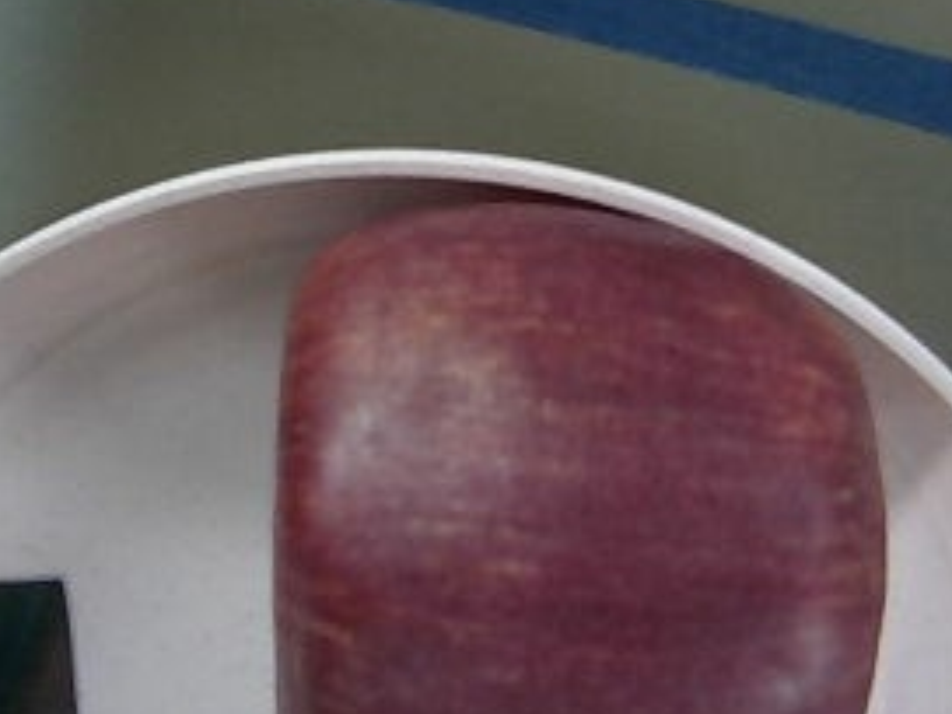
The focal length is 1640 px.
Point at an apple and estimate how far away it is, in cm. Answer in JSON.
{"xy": [579, 512], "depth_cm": 15.9}
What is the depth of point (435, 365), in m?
0.167
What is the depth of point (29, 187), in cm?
22.9
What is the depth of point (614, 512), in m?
0.160
